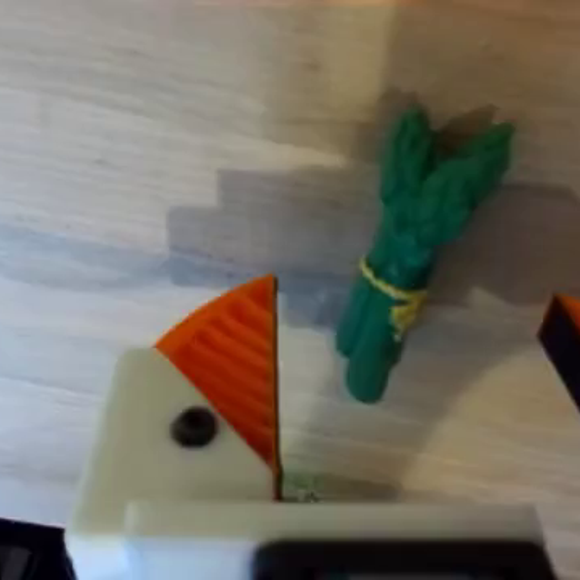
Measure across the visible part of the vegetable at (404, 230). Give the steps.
Physical size ≈ 9.0 cm
Edge pixels: (339, 352), (467, 115)
Apparent size = √((467 − 339)² + (352 − 115)²) = 269 px
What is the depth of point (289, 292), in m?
0.216
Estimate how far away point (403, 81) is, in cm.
16.5
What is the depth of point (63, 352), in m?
0.247
